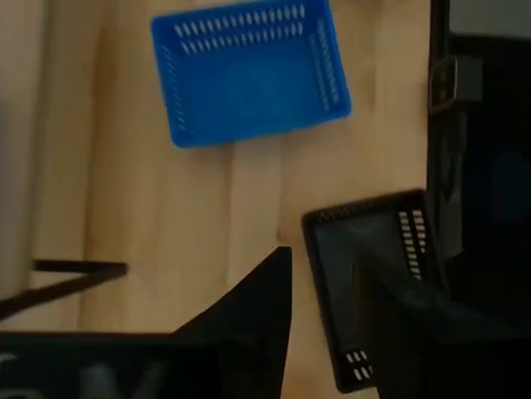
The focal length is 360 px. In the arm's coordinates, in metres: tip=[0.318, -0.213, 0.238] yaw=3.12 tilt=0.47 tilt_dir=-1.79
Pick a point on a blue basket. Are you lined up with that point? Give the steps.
Blue basket: at (250, 69)
Where the gripper would land: (280, 250)
Gap right in the picture ≈ -0.031 m
Gap up in the picture ≈ 0.181 m
Picture right, in the arm's axes = (cos(yaw), sin(yaw)) = (cos(3.12), sin(3.12)) = (-1.000, 0.022)
Picture up, in the arm's axes = (-sin(yaw), cos(yaw)) = (-0.022, -1.000)
Move = gap right · picture right + gap up · picture up = -0.031 · (-1.000, 0.022) + 0.181 · (-0.022, -1.000) = (0.027, -0.182) m
Target = tip + move = (0.318, -0.213) + (0.027, -0.182) = (0.345, -0.395) m
Distance to move = √(0.027² + (-0.182)²) = 0.184 m
Lined up (within 0.02 m)? 0.184 ≥ 0.02, so no
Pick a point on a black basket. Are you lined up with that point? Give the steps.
Black basket: at (337, 264)
Where the gripper would land: (280, 250)
Gap right in the picture ≈ 0.057 m
Gap up in the picture ≈ -0.014 m
Picture right, in the arm's axes = (cos(yaw), sin(yaw)) = (cos(3.12), sin(3.12)) = (-1.000, 0.022)
Picture up, in the arm's axes = (-sin(yaw), cos(yaw)) = (-0.022, -1.000)
Move = gap right · picture right + gap up · picture up = 0.057 · (-1.000, 0.022) + (-0.014) · (-0.022, -1.000) = (-0.057, 0.015) m
Target = tip + move = (0.318, -0.213) + (-0.057, 0.015) = (0.261, -0.198) m
Distance to move = √((-0.057)² + 0.015²) = 0.059 m
Lined up (within 0.02 m)? 0.059 ≥ 0.02, so no
